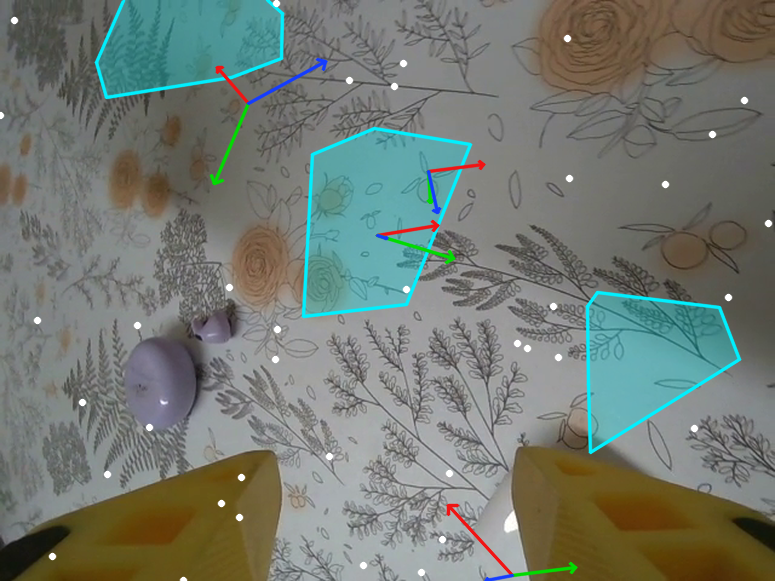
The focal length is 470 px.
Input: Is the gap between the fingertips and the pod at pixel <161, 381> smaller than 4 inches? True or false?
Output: false
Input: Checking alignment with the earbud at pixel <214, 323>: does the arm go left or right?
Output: left
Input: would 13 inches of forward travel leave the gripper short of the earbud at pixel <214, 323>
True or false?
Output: false
